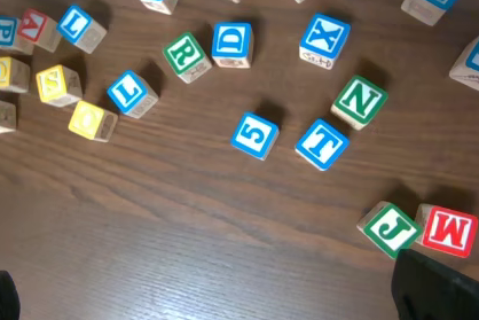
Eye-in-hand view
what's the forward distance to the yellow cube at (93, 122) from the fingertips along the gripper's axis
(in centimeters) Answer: 25.5 cm
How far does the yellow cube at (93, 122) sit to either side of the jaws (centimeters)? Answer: 9.4 cm left
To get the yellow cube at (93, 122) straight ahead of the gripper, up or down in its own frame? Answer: down
